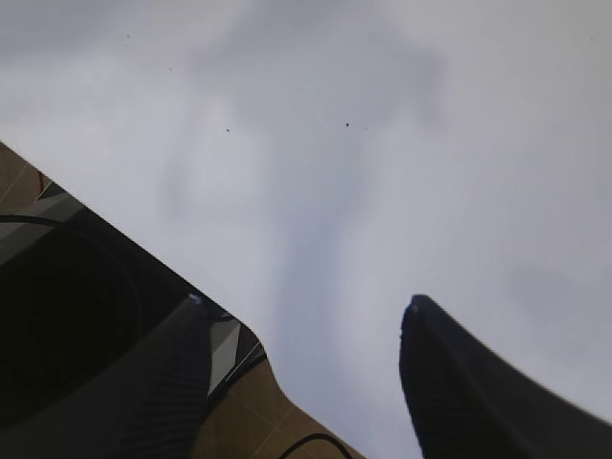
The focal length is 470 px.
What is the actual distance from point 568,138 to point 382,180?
0.427ft

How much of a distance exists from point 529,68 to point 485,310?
0.556 ft

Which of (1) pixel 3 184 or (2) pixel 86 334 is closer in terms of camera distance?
(2) pixel 86 334

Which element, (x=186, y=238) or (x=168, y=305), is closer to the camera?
(x=186, y=238)

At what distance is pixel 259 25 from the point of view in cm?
32.1

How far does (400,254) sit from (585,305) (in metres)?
0.135

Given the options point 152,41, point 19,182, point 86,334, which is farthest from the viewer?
point 19,182

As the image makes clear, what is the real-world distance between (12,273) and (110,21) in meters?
0.328

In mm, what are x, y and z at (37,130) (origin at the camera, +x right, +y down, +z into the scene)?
(-187, -56, 328)

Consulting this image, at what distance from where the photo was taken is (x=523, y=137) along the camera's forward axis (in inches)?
12.79

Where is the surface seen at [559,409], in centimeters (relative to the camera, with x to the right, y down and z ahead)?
(3.8, 3.0, 7.1)

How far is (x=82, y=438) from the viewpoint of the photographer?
0.063 metres

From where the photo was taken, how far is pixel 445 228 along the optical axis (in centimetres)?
33.0

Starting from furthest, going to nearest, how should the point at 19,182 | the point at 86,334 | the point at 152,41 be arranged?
the point at 19,182, the point at 86,334, the point at 152,41

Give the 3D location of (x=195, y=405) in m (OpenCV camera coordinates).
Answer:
(-0.025, 0.043, 0.104)

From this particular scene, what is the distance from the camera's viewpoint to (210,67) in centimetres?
32.4

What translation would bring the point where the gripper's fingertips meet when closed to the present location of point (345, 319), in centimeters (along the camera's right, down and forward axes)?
(2.8, 5.2, 21.4)

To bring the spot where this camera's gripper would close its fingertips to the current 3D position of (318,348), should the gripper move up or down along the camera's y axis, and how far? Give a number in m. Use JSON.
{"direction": "down", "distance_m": 0.073}

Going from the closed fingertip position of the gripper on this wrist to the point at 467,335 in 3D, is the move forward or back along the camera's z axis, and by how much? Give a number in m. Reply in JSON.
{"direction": "back", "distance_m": 0.025}

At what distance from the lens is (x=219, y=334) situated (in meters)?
0.873

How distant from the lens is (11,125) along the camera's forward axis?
328 millimetres

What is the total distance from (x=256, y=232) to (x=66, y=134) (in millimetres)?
148

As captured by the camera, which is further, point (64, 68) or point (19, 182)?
point (19, 182)

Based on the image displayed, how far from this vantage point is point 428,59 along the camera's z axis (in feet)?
1.056

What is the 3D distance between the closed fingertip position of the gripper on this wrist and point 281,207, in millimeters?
212

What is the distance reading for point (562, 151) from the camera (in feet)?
1.068

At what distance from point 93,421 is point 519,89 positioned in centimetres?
32.9
